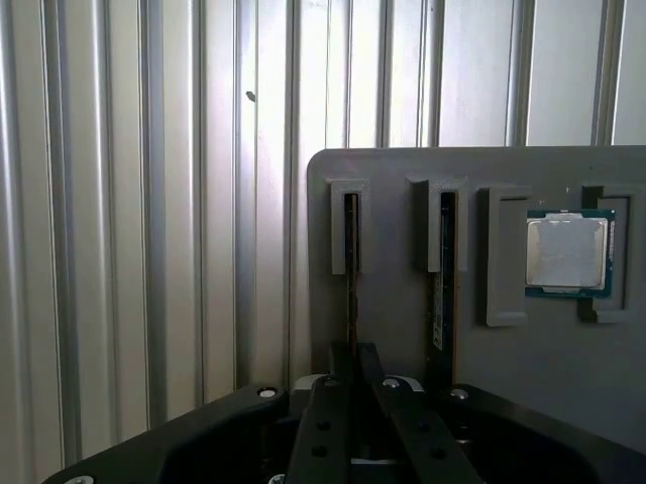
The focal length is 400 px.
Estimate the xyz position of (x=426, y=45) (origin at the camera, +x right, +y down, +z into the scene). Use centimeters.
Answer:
(4.4, -8.6, 17.0)

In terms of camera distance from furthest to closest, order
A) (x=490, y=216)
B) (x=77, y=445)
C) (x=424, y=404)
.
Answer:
(x=77, y=445) > (x=490, y=216) > (x=424, y=404)

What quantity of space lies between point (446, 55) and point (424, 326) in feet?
0.384

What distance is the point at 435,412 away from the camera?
0.095 meters

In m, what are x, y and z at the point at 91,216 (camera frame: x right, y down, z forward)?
(-0.101, -0.013, 0.173)

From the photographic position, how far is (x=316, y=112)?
17.1 centimetres

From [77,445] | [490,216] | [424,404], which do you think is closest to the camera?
[424,404]

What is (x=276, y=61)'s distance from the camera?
0.554 feet

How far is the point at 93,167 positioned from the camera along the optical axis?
6.72 inches

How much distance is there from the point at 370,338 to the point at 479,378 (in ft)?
0.173

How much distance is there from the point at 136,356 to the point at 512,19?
8.73 inches

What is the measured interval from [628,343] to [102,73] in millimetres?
259

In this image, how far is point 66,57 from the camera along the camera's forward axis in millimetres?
166

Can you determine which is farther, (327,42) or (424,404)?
(327,42)

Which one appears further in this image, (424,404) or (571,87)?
(571,87)

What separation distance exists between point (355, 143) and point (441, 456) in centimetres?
12.8

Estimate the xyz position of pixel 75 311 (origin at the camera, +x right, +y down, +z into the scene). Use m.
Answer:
(-0.111, 0.029, 0.176)

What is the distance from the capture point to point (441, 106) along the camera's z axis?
172mm

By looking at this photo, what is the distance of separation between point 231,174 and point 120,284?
0.070m

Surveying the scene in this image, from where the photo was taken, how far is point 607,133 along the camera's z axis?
0.573 feet

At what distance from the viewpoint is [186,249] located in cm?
17.5

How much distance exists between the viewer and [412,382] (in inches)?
4.95

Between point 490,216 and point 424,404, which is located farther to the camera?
point 490,216
